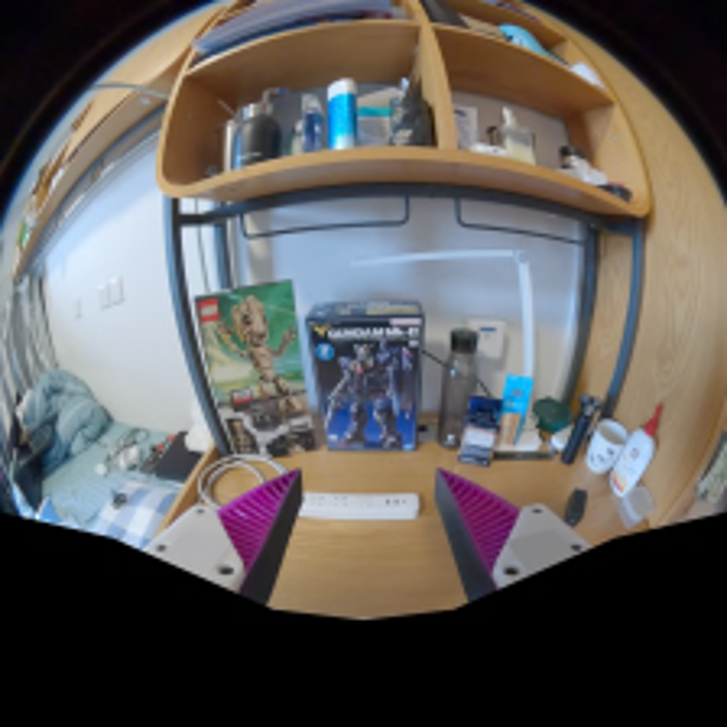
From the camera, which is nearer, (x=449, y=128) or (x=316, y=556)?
(x=449, y=128)

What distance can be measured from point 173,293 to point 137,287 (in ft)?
1.471

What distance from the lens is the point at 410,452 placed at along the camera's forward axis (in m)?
0.583

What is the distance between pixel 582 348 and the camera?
58.0 cm

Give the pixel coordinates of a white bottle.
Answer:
[634, 455]

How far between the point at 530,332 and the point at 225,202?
64.0 cm

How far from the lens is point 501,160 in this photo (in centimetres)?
25.4

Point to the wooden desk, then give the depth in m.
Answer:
(365, 569), 0.341 m

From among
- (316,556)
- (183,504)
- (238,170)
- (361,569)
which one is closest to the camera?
(238,170)

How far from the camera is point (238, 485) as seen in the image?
0.504m

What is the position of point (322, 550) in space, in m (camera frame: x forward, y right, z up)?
(0.376, -0.065, -0.297)

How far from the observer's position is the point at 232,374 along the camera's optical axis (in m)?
0.509

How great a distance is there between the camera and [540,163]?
1.174ft

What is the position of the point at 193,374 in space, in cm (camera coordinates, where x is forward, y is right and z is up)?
(47.6, -32.9, -2.3)

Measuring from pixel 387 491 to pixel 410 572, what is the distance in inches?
6.88

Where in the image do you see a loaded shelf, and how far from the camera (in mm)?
[326,163], 286 mm

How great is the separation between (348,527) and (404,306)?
1.280ft

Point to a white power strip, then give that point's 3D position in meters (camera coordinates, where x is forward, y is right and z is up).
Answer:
[358, 504], at (0.435, -0.009, -0.238)

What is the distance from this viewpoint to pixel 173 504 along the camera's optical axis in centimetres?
39.0

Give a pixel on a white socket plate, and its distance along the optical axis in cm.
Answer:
[491,339], 58.7 cm

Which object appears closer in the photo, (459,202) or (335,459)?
(459,202)

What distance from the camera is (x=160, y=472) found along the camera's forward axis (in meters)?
0.655
